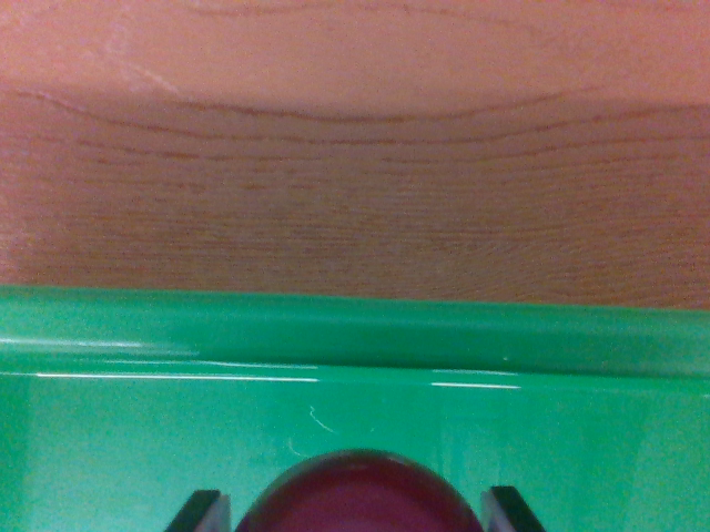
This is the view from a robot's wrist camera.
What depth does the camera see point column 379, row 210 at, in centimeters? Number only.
25.8
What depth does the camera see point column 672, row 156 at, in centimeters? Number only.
26.0
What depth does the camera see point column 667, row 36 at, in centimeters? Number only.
26.0
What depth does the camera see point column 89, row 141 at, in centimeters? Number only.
25.5
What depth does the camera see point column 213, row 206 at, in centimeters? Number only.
25.7
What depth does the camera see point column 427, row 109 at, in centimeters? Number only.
25.8
